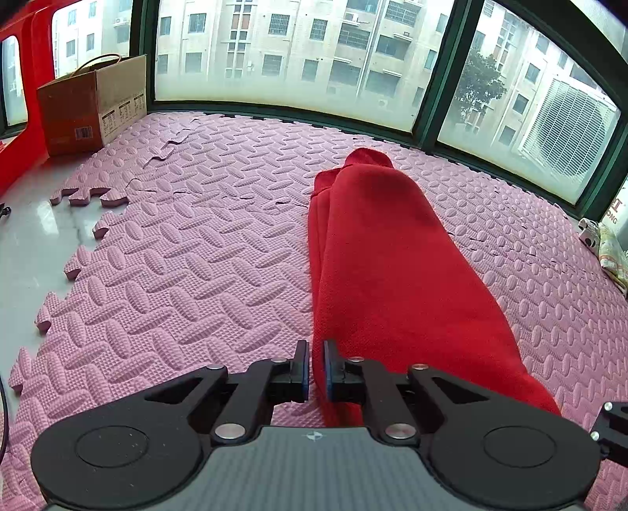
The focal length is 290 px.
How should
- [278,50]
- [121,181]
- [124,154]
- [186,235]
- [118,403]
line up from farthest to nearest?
[278,50], [124,154], [121,181], [186,235], [118,403]

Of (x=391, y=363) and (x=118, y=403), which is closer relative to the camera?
(x=118, y=403)

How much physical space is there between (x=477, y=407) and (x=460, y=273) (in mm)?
173

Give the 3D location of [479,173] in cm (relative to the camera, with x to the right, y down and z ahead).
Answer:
(35.1, -22.1, 52.7)

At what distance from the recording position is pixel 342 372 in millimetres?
108

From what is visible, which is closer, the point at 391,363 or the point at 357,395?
the point at 357,395

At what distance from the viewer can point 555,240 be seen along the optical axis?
1.329 ft

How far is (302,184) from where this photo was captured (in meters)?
0.325

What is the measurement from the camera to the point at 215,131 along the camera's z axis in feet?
1.311

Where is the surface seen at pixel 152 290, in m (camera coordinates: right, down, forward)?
(-0.119, 0.010, 0.190)

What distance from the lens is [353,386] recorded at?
9.7cm

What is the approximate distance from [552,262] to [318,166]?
388 mm

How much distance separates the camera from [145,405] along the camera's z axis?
6.3 centimetres

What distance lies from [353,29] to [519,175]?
1.746 feet

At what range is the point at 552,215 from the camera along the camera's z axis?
1.636ft

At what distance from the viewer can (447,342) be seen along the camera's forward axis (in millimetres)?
174

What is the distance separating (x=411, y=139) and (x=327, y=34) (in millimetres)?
276

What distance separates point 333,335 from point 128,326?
13.8cm

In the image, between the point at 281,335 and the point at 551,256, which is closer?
the point at 281,335

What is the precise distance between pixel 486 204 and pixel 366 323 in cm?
36.5

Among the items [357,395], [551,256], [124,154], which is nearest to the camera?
[357,395]

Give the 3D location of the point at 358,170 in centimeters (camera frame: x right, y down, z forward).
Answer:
(4.0, -9.9, 25.6)

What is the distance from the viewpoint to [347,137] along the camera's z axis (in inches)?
18.51
